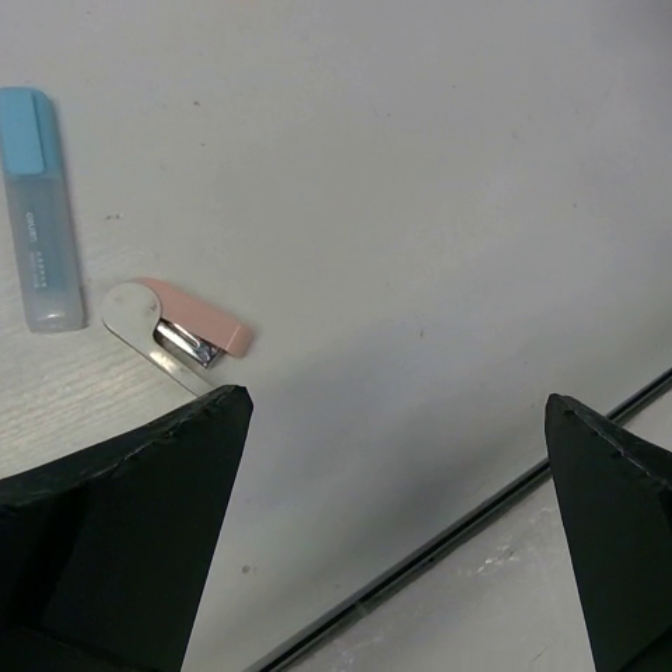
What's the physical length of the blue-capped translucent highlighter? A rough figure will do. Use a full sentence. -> End to end, the blue-capped translucent highlighter spans about 115 mm.
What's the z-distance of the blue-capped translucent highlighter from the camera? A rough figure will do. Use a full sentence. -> As far as I can tell, the blue-capped translucent highlighter is 254 mm from the camera.
